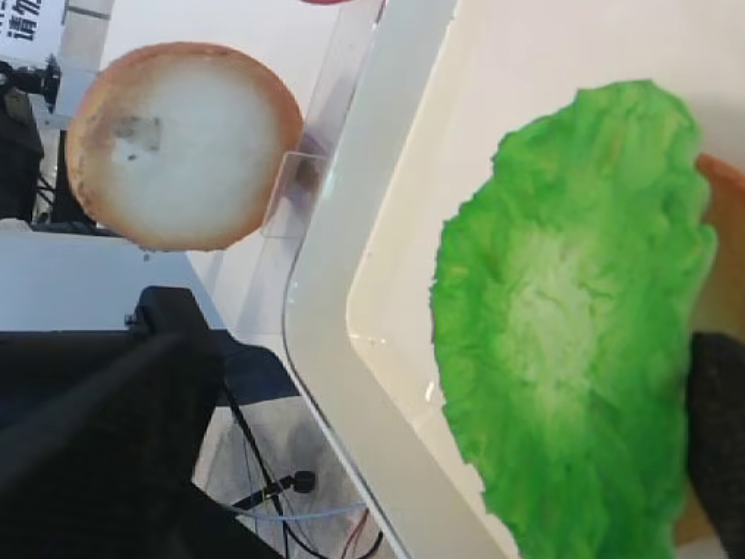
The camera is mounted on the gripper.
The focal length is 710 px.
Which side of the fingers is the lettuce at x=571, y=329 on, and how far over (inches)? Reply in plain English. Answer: The lateral move that lines the hand up with the lettuce at x=571, y=329 is 0.9 in to the right.
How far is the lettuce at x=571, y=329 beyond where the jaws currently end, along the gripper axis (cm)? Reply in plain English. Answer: The approach depth from the fingertips to the lettuce at x=571, y=329 is about 0.8 cm.
